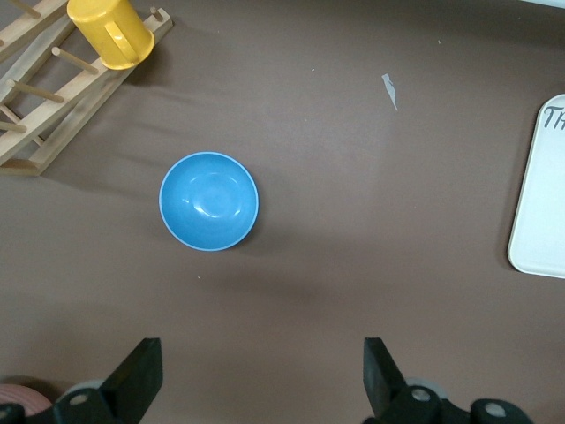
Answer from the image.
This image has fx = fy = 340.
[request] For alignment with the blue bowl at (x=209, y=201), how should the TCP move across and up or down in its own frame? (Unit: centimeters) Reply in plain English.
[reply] The alignment correction needed for the blue bowl at (x=209, y=201) in the gripper's frame is 10.1 centimeters to the left and 5.3 centimeters up.
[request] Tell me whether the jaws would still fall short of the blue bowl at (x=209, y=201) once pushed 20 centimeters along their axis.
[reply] Yes.
